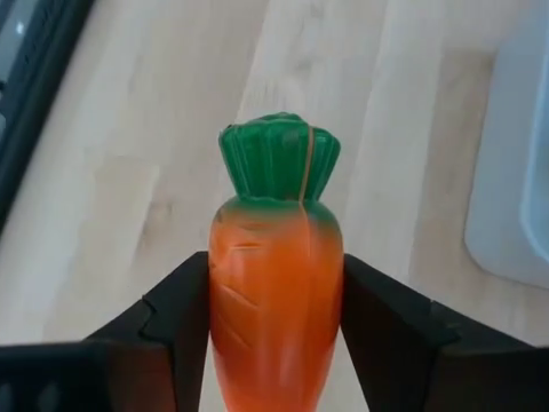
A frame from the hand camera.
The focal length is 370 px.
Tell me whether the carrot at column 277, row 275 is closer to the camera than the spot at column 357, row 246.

Yes

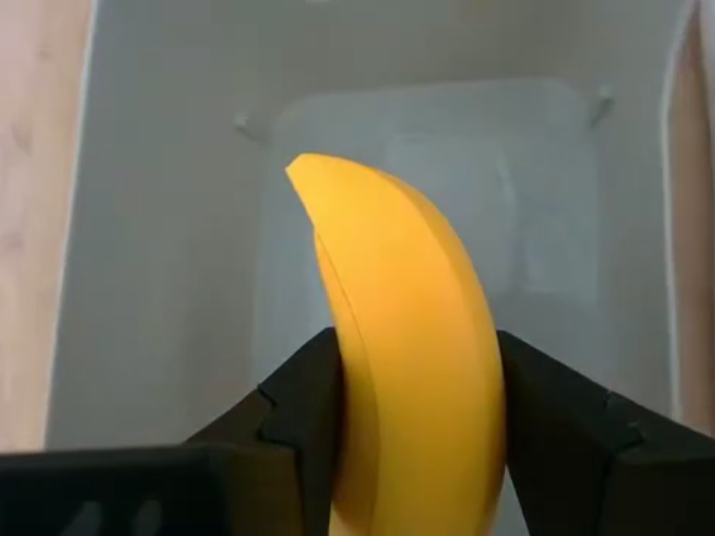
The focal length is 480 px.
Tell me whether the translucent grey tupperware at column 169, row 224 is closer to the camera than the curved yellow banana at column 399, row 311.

No

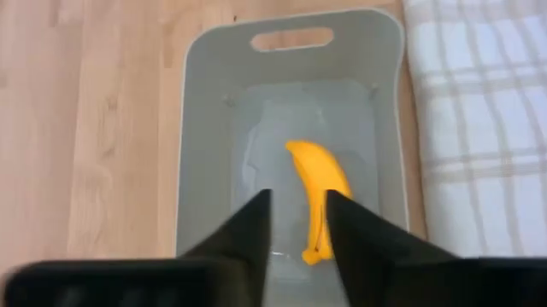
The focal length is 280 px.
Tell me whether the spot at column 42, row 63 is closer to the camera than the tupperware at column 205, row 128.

No

